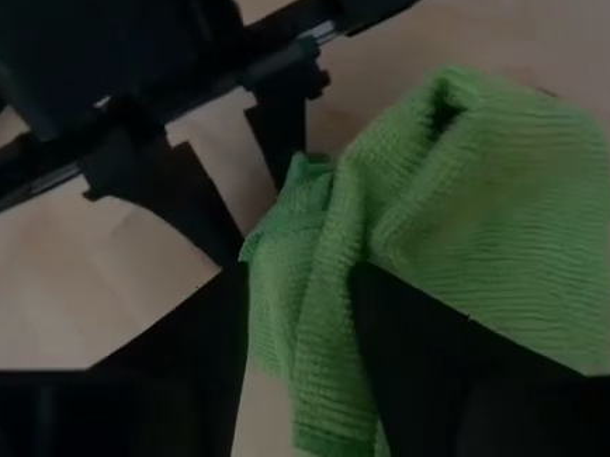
**Shift needed to aim at the green microfiber towel seen at (x=505, y=232), excluding any forward motion? Reply in plain English.**
Just 61 mm right and 2 mm up.

**How far ahead of the fingertips, along the gripper's axis, is the green microfiber towel seen at (x=505, y=232)? Reply in plain English.**
Close to 29 mm.

